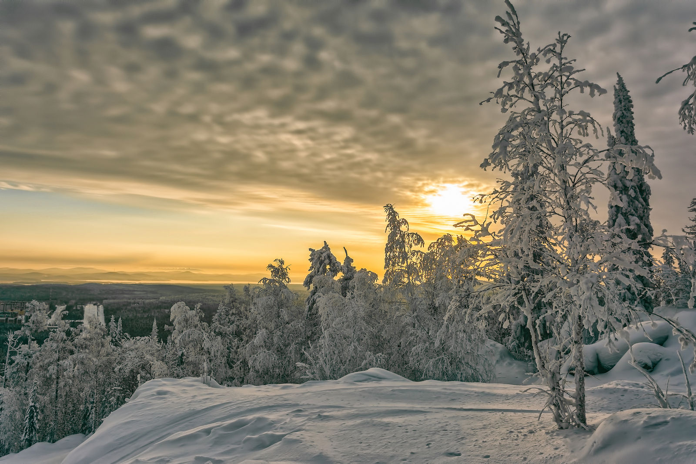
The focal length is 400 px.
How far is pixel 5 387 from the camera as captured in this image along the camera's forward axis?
3195 centimetres

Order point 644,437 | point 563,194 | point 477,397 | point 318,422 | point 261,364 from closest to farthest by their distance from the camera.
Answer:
point 644,437
point 563,194
point 318,422
point 477,397
point 261,364

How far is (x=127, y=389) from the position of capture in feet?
90.6

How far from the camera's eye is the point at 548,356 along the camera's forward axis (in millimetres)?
5477

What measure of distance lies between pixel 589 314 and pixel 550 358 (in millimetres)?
1289

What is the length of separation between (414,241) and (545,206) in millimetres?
13509

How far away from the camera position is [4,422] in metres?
30.3

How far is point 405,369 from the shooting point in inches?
751

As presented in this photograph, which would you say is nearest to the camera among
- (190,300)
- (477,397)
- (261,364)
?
(477,397)

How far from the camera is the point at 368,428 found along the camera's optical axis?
6.05 m

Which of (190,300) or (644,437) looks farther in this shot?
(190,300)

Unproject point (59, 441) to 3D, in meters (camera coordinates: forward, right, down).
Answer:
(20.83, -15.17, 11.01)

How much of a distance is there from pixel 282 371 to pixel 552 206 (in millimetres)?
21979

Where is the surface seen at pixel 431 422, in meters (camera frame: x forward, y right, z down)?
(6.12, 1.30, 2.95)

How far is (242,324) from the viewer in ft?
89.6

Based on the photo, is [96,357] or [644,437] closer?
[644,437]

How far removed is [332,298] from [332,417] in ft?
41.5

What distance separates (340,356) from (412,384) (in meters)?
8.97

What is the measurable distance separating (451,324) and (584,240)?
12.4 metres

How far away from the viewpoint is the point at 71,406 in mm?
32750

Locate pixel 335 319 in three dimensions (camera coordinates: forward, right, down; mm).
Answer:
(18281, -573, 4060)

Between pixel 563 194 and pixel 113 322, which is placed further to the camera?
pixel 113 322

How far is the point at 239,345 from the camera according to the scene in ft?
91.0
